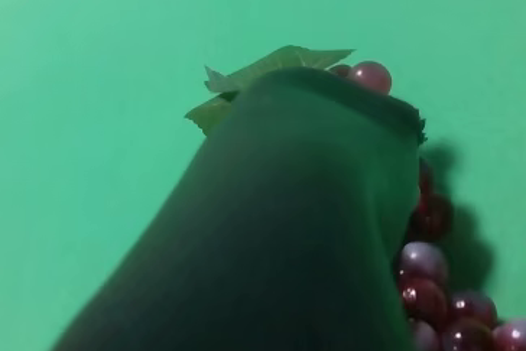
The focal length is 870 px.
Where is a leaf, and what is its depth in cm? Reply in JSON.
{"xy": [291, 55], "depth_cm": 40.6}
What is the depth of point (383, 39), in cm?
42.9
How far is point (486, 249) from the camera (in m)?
0.338
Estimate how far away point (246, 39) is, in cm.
49.2
